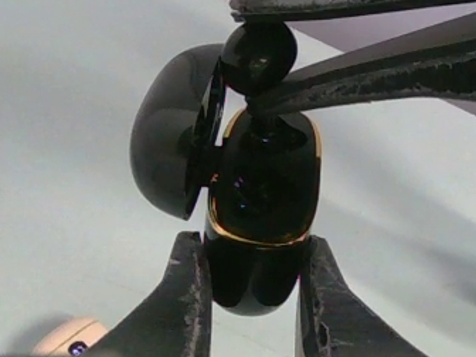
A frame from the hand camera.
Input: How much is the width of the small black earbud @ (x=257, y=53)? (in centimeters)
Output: It's about 1.7 cm across.
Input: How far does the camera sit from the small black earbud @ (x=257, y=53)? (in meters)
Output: I'd say 0.130 m.
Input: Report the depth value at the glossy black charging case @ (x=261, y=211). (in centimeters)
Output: About 12.5 cm from the camera.
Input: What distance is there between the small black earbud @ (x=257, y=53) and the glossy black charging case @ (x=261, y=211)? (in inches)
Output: I'd say 1.3 in.
